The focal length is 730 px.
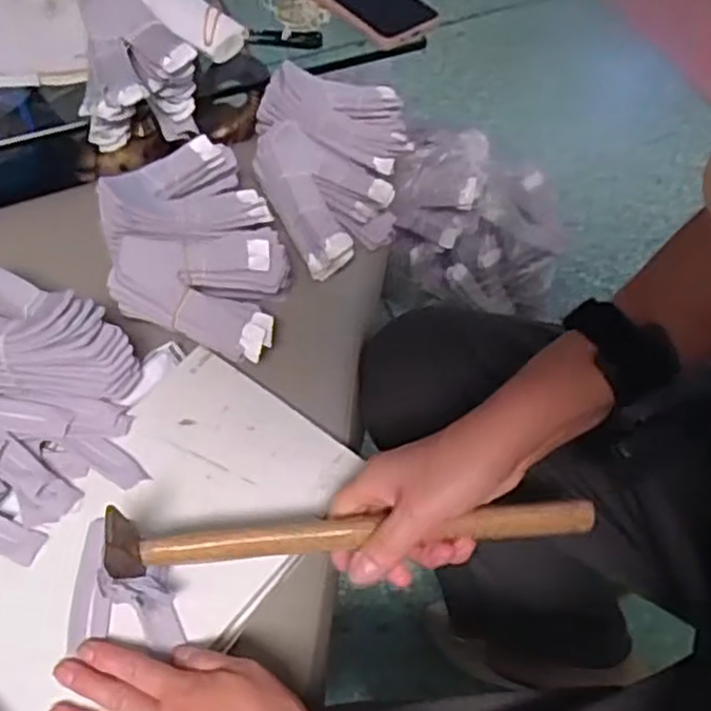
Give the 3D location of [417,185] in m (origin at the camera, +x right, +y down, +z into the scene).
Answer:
(0.068, -0.200, 0.946)

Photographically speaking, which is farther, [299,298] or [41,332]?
[299,298]

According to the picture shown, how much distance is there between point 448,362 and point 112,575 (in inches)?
11.51

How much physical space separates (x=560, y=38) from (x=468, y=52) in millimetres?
198

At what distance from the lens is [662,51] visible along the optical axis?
1607mm

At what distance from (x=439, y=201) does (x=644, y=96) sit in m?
0.72

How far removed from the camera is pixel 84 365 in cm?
49.3

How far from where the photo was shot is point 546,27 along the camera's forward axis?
5.155 feet

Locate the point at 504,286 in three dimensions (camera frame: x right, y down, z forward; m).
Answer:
(0.187, -0.083, 1.008)

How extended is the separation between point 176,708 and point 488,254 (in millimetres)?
739

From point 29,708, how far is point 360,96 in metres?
0.56

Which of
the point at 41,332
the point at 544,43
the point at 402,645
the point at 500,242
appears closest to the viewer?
the point at 41,332

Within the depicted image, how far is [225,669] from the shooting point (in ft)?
1.25

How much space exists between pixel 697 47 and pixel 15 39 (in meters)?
1.34

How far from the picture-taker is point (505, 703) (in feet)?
1.40

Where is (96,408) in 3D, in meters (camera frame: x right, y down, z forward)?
(-0.189, 0.039, 0.512)

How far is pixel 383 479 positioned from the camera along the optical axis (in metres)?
0.43

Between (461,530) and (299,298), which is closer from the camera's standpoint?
(461,530)

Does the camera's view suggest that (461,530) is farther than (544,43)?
No

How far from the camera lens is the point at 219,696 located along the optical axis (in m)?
0.37

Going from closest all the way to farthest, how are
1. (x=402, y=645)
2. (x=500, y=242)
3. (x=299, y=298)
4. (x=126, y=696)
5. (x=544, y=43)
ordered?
(x=126, y=696), (x=299, y=298), (x=402, y=645), (x=500, y=242), (x=544, y=43)

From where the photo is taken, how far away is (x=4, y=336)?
488mm

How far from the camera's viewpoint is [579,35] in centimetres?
157.8
